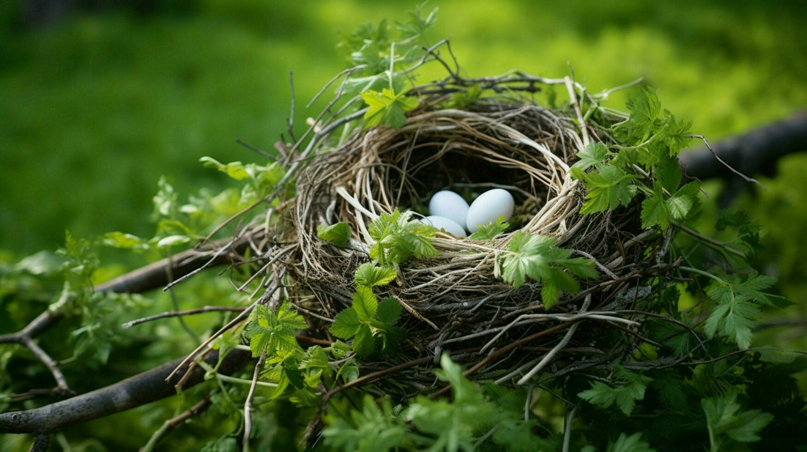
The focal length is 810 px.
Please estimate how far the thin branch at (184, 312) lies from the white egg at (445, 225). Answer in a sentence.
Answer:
distance from the thin branch at (184, 312) to the white egg at (445, 225) is roughly 5.4 in
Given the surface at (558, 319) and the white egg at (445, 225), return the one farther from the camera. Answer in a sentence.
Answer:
For the surface at (558, 319) versus the white egg at (445, 225), the deeper object is the white egg at (445, 225).
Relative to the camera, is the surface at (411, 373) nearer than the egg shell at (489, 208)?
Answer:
yes
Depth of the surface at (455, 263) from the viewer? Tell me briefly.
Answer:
The surface at (455, 263) is at a depth of 13.9 in.
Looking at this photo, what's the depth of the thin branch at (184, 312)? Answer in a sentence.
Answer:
Relative to the camera, the thin branch at (184, 312) sits at a depth of 15.8 in.
